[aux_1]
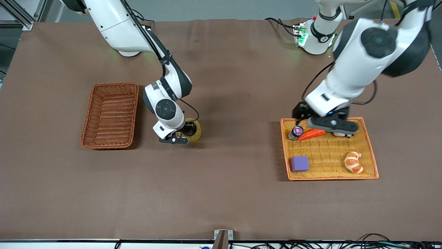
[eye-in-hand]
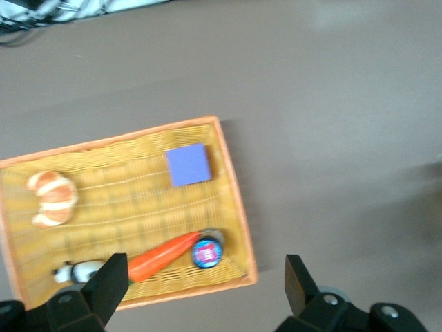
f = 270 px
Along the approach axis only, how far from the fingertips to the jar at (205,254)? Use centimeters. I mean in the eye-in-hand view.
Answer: About 23.6 centimetres
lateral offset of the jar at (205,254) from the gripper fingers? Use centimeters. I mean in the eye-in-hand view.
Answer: Left 1.6 centimetres
